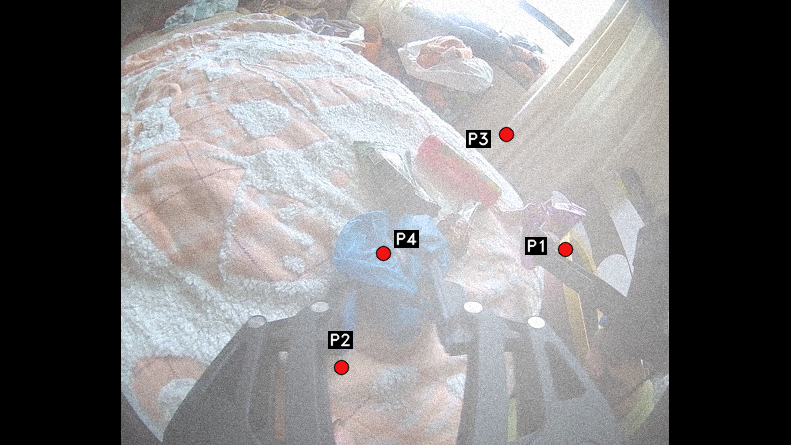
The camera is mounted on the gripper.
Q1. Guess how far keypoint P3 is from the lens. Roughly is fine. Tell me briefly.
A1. Around 104cm.

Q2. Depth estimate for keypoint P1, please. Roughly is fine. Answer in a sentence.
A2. I'd say 24cm.

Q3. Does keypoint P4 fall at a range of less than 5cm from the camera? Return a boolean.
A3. False

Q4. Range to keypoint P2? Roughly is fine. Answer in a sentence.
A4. Its depth is about 8cm.

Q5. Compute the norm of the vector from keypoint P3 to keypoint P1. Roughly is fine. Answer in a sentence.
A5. I get 104cm.

